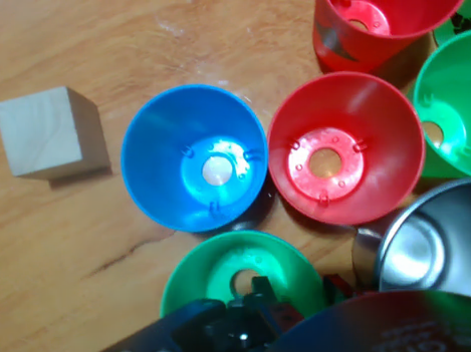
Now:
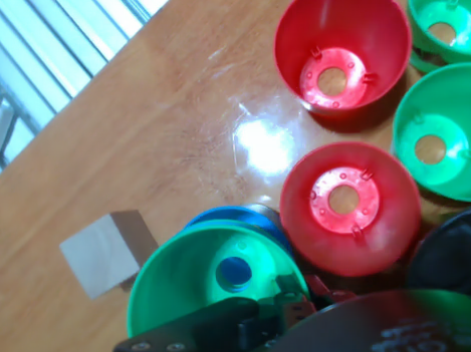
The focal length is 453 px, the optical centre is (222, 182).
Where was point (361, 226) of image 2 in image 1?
[330, 196]
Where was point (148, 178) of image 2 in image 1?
[120, 74]
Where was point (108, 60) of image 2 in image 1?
out of view
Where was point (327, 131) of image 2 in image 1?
hidden
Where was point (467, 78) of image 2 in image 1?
out of view
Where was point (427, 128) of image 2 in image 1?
[431, 114]
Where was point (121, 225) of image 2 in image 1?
[74, 105]
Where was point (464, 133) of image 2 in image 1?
[466, 129]
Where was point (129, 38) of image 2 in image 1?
out of view
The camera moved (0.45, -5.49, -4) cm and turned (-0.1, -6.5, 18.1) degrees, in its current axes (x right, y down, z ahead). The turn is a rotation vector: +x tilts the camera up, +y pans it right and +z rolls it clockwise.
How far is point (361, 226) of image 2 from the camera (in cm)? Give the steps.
In image 1: (330, 196)
Lens distortion: small
With the camera's turn undone = (330, 196) rotated by (0.1, 6.5, -18.1) degrees = (384, 152)
Parallax in y = 152 - 226 = -74 px
Pixels from centre = 152 - 182 = -30 px
Depth = (focal length * move down - pixels from centre * move ahead) / parallax = (453 * (-5.49) - (-30) * (-4)) / (-74) = (-2486.97 - 120) / (-74) = -2606.97 / (-74) = 35.2 cm
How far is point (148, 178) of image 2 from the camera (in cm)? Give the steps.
In image 1: (120, 74)
Lens distortion: small
With the camera's turn undone = (120, 74) rotated by (0.1, 6.5, -18.1) degrees = (144, 104)
Parallax in y = 104 - 178 = -74 px
Pixels from centre = 104 - 182 = -78 px
Depth = (focal length * move down - pixels from centre * move ahead) / parallax = (453 * (-5.49) - (-78) * (-4)) / (-74) = (-2486.97 - 312) / (-74) = -2798.97 / (-74) = 37.8 cm
